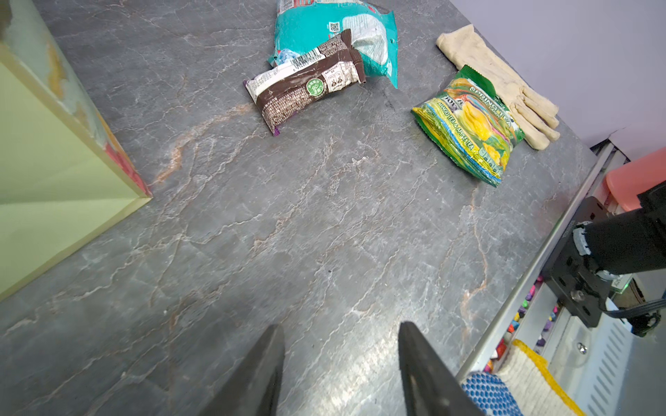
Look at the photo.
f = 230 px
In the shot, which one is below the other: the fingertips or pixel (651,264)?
the fingertips
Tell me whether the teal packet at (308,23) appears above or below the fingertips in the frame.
above
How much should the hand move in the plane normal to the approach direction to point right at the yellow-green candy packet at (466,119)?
6.4 inches to the right, then 1.8 inches up
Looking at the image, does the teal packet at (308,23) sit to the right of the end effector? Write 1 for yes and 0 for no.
0
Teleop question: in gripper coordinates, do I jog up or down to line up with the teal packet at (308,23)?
up
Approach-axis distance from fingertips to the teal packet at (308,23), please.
10.1 inches
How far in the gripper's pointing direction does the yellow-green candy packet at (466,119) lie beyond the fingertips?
9.4 inches
